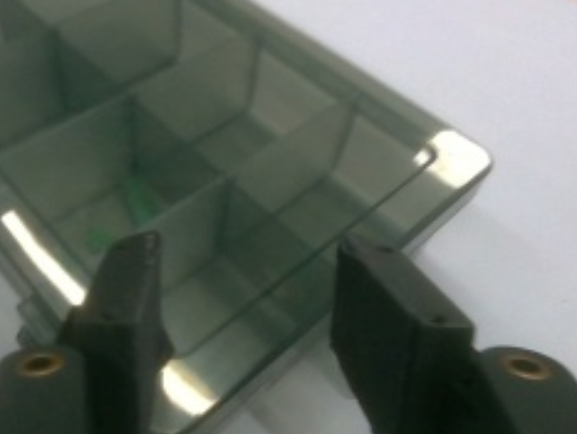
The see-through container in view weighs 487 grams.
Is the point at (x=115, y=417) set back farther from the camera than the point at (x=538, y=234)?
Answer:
No.
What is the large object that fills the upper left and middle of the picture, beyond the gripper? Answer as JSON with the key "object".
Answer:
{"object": "clear plastic compartment box"}
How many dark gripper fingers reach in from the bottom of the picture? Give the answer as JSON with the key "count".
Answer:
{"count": 2}
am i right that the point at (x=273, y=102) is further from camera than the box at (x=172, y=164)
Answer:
Yes.
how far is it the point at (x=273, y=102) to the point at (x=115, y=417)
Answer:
About 17.5 centimeters.
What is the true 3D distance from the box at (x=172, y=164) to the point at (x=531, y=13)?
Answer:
About 25.0 centimeters.
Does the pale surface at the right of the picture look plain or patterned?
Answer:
It looks plain, with no clear pattern on it.
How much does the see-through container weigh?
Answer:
487 grams
